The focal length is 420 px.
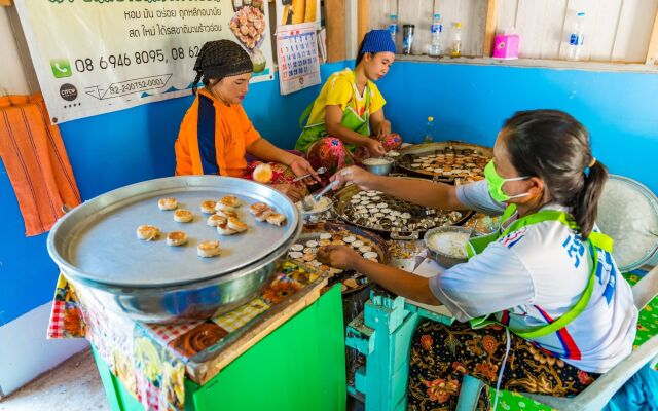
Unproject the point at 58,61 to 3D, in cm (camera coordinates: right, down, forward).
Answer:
(-147, -79, 229)

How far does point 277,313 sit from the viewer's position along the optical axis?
1.34 meters

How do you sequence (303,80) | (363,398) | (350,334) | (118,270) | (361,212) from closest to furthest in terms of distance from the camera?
(118,270)
(350,334)
(363,398)
(361,212)
(303,80)

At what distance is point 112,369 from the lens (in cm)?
150

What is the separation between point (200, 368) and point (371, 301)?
0.73m

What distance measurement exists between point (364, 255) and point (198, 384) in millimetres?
1179

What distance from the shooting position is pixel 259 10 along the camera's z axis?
3451 mm

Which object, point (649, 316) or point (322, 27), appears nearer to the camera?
point (649, 316)

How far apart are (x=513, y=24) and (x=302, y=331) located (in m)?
3.58

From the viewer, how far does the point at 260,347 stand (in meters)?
1.32

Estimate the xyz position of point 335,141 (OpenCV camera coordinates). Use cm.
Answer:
(5, -51, 333)

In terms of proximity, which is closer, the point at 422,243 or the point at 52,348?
the point at 422,243

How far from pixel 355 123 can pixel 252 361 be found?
9.11ft

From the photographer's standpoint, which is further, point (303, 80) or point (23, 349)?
point (303, 80)

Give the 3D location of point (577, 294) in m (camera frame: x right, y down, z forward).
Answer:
(0.82, 0.29, 1.40)

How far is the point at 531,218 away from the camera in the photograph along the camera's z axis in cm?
141

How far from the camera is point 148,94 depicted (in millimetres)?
2803

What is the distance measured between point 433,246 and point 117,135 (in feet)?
6.84

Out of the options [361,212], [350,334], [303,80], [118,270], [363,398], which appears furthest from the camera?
[303,80]

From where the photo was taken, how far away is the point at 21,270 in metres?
2.44

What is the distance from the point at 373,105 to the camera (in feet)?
12.9

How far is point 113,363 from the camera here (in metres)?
1.47

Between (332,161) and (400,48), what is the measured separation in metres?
1.93
